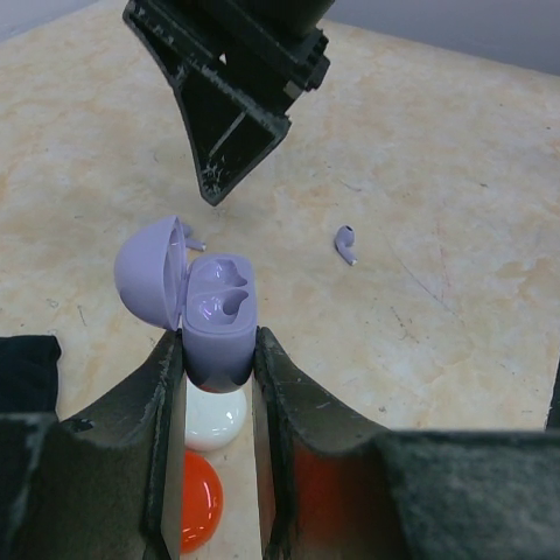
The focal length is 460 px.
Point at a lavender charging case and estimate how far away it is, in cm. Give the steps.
Position in the image: (211, 294)
Opposite edges: (140, 231), (252, 357)
Size in pixels = √((252 - 140)² + (357 - 231)²) = 169 px
Real size ≈ 4.6 cm
Distance = focal length · real size / size in pixels = 460 · 4.6 / 169 = 12.5 cm
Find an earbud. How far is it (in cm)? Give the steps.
Position in the image: (344, 238)
Opposite edges: (343, 225), (346, 261)
Size in pixels = √((346 - 343)² + (261 - 225)²) = 36 px
Real size ≈ 2.8 cm
Distance = focal length · real size / size in pixels = 460 · 2.8 / 36 = 35.8 cm
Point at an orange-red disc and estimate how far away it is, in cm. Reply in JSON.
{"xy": [202, 484], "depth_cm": 22.8}
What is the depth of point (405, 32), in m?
0.660
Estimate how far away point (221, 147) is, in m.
0.263
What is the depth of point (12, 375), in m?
0.248
